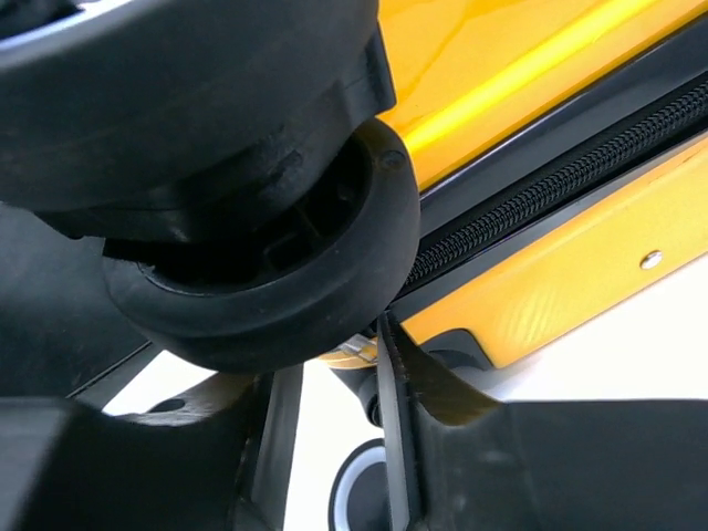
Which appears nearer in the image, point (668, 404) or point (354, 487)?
point (668, 404)

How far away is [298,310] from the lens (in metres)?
0.079

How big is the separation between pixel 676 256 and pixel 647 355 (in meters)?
0.052

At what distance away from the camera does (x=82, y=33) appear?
0.049m

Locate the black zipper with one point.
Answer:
[553,183]

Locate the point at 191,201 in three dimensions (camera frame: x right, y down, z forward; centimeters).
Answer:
(-2.6, -1.0, 6.8)

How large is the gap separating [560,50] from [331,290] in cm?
11.6

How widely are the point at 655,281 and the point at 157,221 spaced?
0.770ft

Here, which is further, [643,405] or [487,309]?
[487,309]

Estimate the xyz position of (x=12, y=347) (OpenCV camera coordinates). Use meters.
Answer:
(-0.064, 0.015, 0.081)

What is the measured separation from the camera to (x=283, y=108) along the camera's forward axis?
6.3cm

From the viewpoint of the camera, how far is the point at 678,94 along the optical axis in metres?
0.148

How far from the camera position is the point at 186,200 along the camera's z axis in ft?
0.222

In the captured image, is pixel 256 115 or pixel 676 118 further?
pixel 676 118

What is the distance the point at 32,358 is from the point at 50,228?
2.7cm

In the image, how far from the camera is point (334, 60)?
0.209 ft

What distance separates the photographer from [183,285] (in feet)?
0.280

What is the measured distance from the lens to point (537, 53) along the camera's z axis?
13.8 centimetres
